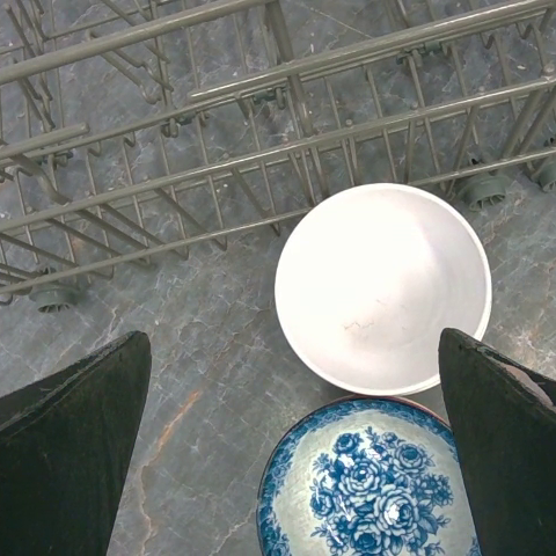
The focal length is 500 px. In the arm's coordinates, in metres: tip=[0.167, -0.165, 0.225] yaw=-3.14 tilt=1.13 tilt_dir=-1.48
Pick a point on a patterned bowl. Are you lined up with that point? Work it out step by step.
Patterned bowl: pixel (360, 485)
Where the gripper would land if lowered vertically: (337, 367)
Gap right in the image ≈ 0.007 m
Gap up in the image ≈ -0.067 m
Image right, in the arm's axes = (cos(yaw), sin(yaw)) = (cos(-3.14), sin(-3.14)) = (-1.000, -0.002)
Image up, in the arm's axes = (-sin(yaw), cos(yaw)) = (0.002, -1.000)
Move = gap right * image right + gap up * image up = 0.007 * (-1.000, -0.002) + (-0.067) * (0.002, -1.000) = (-0.007, 0.067) m
Target = tip + move = (0.167, -0.165) + (-0.007, 0.067) = (0.160, -0.098) m
Distance to move = sqrt((-0.007)^2 + 0.067^2) = 0.067 m
Lined up (within 0.02 m)? 0.067 >= 0.02, so no
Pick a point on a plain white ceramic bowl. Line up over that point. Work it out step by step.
Plain white ceramic bowl: pixel (383, 280)
Where the gripper would land if lowered vertically: (337, 367)
Gap right in the image ≈ 0.026 m
Gap up in the image ≈ 0.052 m
Image right, in the arm's axes = (cos(yaw), sin(yaw)) = (cos(-3.14), sin(-3.14)) = (-1.000, -0.002)
Image up, in the arm's axes = (-sin(yaw), cos(yaw)) = (0.002, -1.000)
Move = gap right * image right + gap up * image up = 0.026 * (-1.000, -0.002) + 0.052 * (0.002, -1.000) = (-0.026, -0.052) m
Target = tip + move = (0.167, -0.165) + (-0.026, -0.052) = (0.141, -0.217) m
Distance to move = sqrt((-0.026)^2 + (-0.052)^2) = 0.058 m
Lined up before the move (within 0.02 m)? 0.058 >= 0.02, so no
